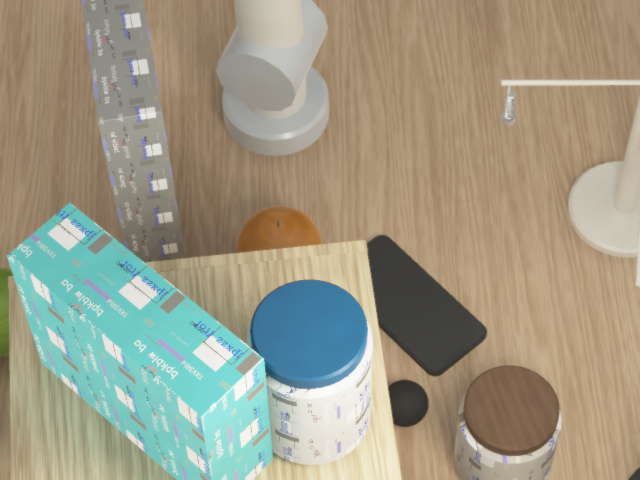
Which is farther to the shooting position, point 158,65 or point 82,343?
point 158,65

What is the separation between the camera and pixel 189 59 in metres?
1.73

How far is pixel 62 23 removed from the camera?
5.767 feet

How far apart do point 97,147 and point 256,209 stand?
18.1 cm

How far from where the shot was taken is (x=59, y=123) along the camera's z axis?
1.69 metres

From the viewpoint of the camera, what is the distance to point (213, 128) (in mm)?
1679

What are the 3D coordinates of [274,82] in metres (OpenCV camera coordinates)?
(-0.043, -0.150, 1.563)

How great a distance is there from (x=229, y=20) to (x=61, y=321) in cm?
67.0

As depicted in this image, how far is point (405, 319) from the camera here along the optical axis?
154.3cm

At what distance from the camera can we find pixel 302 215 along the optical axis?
154.0 cm

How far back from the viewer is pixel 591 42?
1733mm

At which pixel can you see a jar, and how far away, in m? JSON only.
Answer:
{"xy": [507, 426], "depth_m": 1.374}

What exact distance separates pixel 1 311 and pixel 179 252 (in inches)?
6.65

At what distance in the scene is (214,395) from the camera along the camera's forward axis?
108.5cm

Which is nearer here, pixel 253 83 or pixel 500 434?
pixel 500 434

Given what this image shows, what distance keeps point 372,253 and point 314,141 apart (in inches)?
5.85

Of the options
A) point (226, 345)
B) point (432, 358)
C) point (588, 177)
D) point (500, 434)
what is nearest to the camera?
point (226, 345)

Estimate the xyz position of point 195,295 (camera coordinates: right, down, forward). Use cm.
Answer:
(-10.0, 4.5, 131.2)
